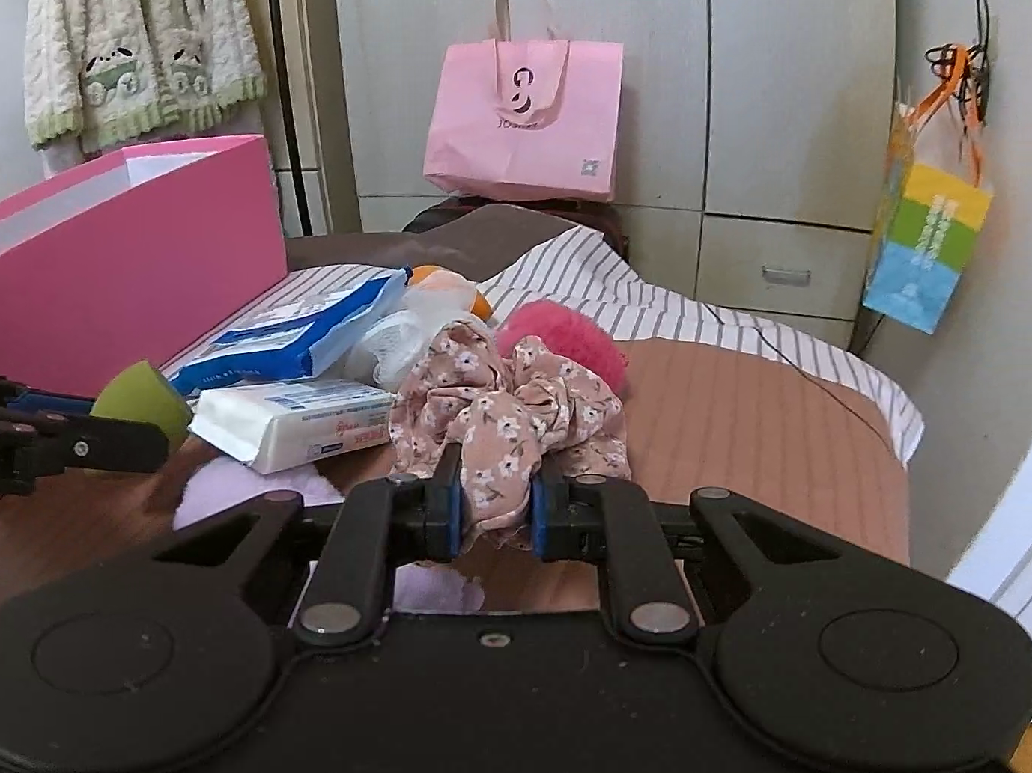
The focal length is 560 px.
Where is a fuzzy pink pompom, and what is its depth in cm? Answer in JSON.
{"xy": [571, 334], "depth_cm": 22.5}
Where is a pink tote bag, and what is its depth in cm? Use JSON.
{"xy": [525, 118], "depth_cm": 78.4}
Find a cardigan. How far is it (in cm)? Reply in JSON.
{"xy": [138, 40], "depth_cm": 79.4}
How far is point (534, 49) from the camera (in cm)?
77.0
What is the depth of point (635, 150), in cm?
86.1
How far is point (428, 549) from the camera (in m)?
0.091
